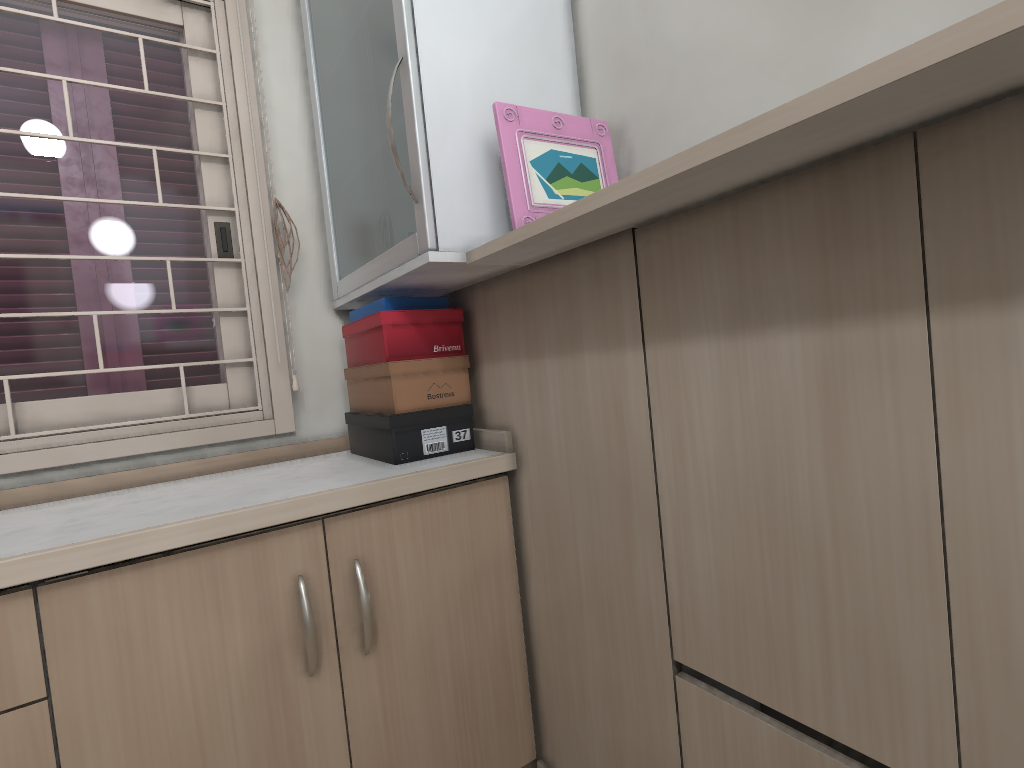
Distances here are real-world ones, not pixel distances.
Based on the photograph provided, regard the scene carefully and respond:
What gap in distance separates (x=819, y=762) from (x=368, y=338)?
1082 millimetres

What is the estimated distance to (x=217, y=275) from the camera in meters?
1.347

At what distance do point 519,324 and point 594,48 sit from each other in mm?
598

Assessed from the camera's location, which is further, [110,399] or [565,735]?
[110,399]

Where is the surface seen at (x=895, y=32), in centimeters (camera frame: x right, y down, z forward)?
(49.3, -45.2, 69.8)

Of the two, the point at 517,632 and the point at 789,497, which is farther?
the point at 517,632

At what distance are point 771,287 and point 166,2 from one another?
1.534m

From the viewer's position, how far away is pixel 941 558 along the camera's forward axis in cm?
54.6

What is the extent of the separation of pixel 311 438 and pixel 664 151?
3.592 feet

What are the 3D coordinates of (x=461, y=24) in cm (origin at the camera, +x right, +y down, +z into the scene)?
(-9.5, -67.6, 102.1)

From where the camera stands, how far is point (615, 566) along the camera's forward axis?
0.952m

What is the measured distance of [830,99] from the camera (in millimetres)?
467

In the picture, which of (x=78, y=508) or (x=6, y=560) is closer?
(x=6, y=560)

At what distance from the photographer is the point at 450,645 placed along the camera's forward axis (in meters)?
1.105

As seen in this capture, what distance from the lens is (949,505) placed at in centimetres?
53.5

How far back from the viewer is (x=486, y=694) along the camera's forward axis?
114.8 cm

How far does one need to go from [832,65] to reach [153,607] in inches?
50.16

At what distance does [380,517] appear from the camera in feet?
3.381

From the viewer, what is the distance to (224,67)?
1345 millimetres

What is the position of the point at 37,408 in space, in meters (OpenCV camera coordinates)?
(-1.008, 0.052, 1.154)

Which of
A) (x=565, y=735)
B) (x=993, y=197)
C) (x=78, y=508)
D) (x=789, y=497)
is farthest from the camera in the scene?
(x=565, y=735)

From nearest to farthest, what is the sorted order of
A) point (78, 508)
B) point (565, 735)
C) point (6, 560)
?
point (6, 560) < point (78, 508) < point (565, 735)

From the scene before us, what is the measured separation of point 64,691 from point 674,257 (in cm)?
106.4
